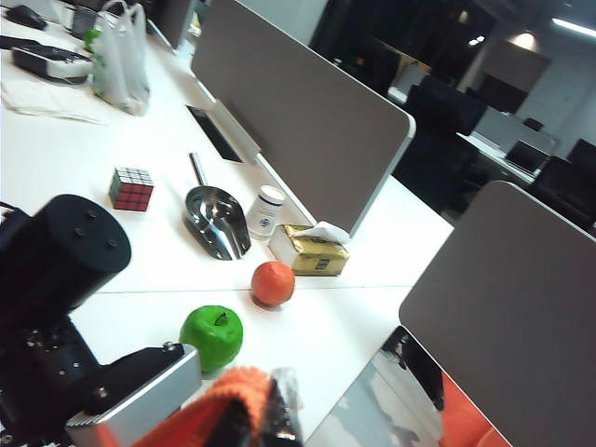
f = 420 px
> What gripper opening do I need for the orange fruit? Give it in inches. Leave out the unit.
2.8
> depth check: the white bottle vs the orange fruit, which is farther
white bottle
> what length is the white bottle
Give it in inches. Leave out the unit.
4.6
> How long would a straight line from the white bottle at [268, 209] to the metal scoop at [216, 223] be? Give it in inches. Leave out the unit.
4.4
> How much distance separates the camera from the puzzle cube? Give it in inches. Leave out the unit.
29.6
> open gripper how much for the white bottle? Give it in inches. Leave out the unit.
2.2
